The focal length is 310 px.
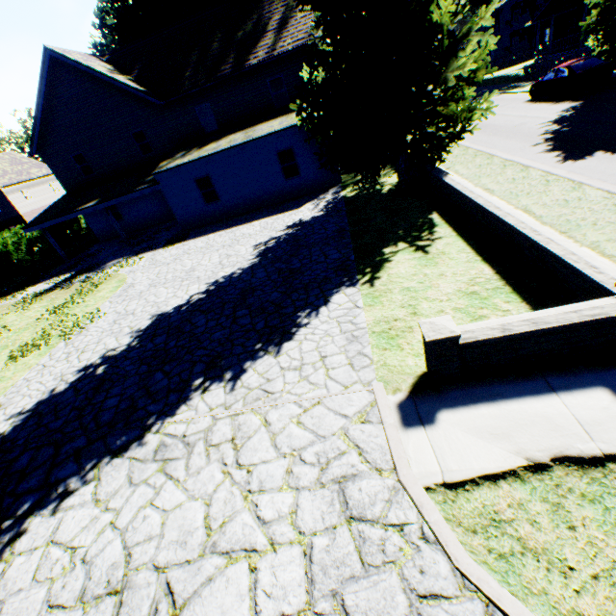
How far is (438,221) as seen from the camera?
9414 mm

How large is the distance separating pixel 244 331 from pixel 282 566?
4890mm

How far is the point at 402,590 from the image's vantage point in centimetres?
288

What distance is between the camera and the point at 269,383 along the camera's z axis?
575 cm

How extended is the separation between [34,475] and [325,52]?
13909 millimetres

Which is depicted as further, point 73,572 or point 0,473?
point 0,473

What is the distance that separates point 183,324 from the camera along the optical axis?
344 inches

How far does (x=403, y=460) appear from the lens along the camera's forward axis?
3793 mm

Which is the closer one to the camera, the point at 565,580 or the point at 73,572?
the point at 565,580

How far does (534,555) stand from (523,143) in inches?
631

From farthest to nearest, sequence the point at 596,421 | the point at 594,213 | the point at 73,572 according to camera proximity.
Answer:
the point at 594,213 > the point at 73,572 > the point at 596,421

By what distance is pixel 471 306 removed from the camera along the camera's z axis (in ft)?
19.3

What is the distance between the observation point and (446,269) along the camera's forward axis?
281 inches

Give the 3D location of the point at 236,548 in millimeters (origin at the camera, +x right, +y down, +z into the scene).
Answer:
(-832, 2785, 3572)

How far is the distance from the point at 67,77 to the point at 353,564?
2824 cm

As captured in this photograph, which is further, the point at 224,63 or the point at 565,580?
the point at 224,63

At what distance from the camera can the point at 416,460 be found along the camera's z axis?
375 cm

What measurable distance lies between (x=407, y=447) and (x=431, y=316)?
2.85 meters

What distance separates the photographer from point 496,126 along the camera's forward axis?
17703mm

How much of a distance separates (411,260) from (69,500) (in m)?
8.31

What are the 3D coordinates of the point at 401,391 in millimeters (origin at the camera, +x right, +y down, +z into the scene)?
(1418, 1258, 4652)

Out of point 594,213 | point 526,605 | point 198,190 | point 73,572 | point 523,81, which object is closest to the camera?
point 526,605

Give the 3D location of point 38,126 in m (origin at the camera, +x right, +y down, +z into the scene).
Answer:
(-18.07, -12.14, 20.61)
